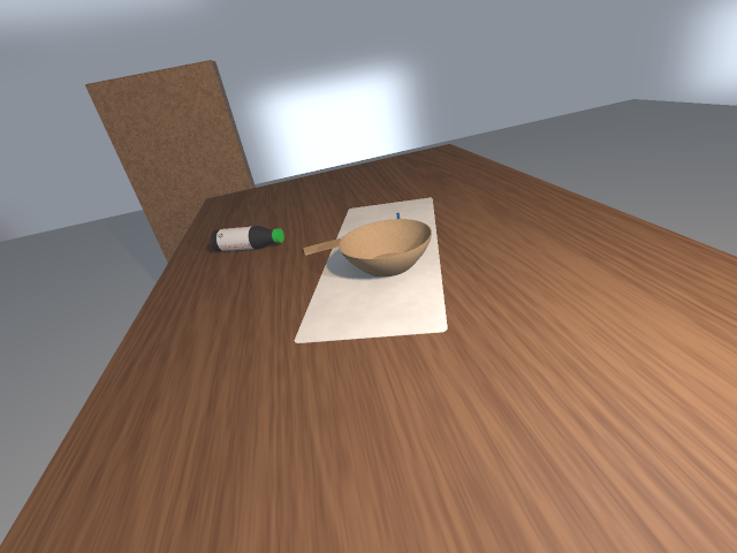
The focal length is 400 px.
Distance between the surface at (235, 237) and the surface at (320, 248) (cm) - 20.0 centimetres
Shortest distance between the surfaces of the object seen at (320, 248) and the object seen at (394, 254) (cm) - 8.4 centimetres
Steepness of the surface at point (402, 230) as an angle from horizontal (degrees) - 58 degrees
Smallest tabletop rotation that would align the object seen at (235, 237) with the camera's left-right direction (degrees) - 13 degrees
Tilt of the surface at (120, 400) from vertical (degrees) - 90 degrees
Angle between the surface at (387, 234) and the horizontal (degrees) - 55 degrees
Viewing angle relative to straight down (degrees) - 62 degrees
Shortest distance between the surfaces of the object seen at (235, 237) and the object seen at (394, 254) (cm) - 20.2 centimetres
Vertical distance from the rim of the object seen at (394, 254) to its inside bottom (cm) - 5.2 centimetres
